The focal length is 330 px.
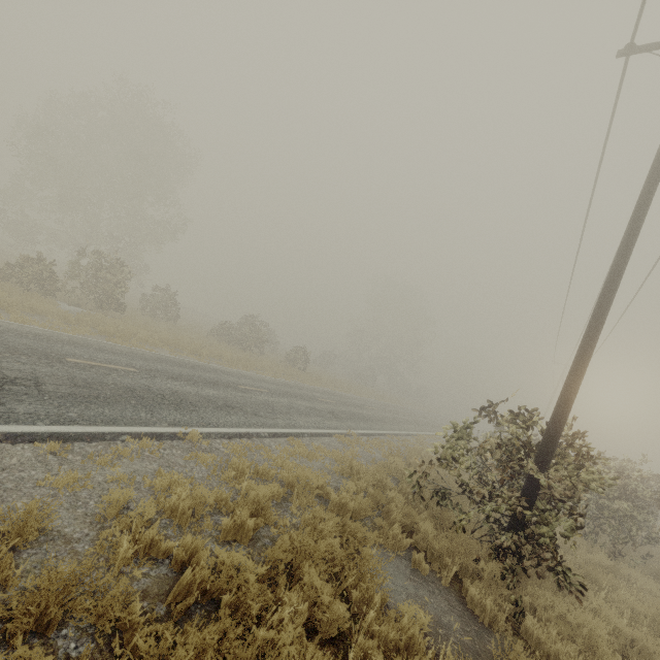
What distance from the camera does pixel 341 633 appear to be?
400 cm

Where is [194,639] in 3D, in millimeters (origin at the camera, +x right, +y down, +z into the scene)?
(-978, 2234, 2379)

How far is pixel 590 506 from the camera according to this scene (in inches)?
463

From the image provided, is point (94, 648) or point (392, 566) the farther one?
point (392, 566)

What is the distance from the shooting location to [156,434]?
257 inches

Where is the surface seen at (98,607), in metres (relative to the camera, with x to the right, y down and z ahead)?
(-1.96, 2.35, 2.79)

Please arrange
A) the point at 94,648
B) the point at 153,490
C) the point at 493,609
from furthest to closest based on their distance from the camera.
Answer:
the point at 493,609 > the point at 153,490 > the point at 94,648

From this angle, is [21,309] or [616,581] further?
[21,309]

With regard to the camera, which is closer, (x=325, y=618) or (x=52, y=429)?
(x=325, y=618)

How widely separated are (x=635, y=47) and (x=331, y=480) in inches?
484

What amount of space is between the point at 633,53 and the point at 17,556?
1382 cm

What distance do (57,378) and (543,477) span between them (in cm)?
978

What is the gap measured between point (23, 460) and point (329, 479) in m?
5.79

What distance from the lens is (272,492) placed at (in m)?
6.00

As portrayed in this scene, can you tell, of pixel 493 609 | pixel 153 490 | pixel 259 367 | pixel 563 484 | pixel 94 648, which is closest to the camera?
pixel 94 648

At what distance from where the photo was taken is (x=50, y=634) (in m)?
2.63

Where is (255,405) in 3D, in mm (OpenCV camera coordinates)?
(-2547, 2582, 11242)

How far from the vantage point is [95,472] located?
482 cm

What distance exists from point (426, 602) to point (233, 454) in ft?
14.8

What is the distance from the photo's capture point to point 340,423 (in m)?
14.3

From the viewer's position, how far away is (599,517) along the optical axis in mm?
11320
